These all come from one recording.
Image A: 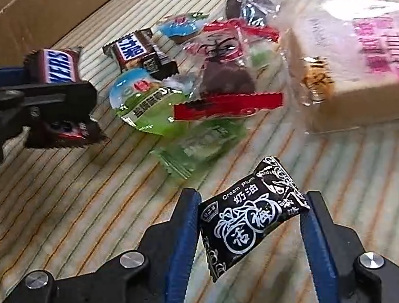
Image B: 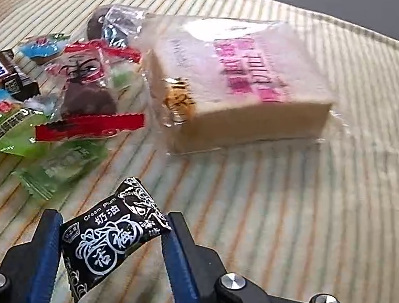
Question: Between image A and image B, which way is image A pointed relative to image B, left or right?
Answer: left

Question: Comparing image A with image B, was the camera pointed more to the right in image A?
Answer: no

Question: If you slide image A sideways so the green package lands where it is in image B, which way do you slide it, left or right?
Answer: left

